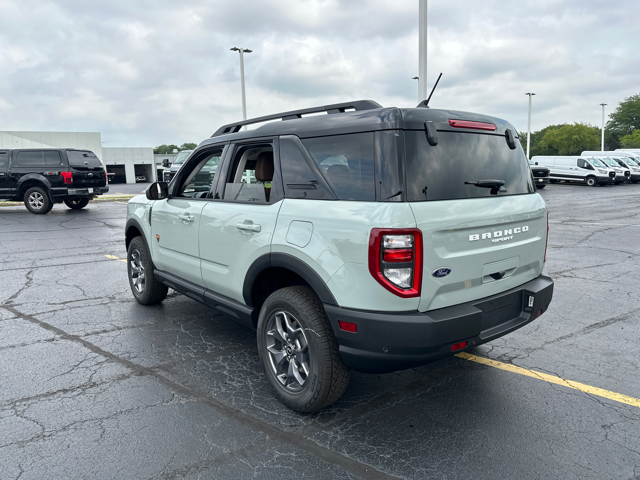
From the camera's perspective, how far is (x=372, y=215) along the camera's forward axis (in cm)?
282

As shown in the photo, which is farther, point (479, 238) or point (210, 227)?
point (210, 227)

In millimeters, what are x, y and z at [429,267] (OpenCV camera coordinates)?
(615, 157, 2814)

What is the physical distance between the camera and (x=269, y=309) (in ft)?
11.4

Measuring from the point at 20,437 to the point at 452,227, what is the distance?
2.92 m

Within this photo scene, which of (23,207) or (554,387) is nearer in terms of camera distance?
(554,387)

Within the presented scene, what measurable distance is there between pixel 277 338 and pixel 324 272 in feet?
2.56

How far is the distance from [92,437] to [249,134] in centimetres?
239

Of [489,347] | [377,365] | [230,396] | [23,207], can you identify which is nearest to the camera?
[377,365]

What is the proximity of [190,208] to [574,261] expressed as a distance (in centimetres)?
666

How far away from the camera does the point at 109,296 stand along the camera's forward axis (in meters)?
6.37

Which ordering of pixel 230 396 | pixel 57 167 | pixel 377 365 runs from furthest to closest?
pixel 57 167 → pixel 230 396 → pixel 377 365

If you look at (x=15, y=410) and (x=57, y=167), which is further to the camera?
(x=57, y=167)

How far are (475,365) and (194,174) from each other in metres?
3.10

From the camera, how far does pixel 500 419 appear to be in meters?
3.22

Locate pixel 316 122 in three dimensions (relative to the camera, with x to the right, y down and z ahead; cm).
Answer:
(-3, -80, 338)

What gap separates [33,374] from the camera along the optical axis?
3984 mm

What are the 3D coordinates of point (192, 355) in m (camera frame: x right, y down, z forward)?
(-1.11, 1.01, 4.36)

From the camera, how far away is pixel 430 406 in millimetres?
3430

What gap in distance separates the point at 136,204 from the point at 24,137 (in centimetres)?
5952

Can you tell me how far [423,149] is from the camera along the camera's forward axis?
297 centimetres

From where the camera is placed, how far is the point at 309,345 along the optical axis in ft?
10.4

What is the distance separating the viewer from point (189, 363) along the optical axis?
418 cm
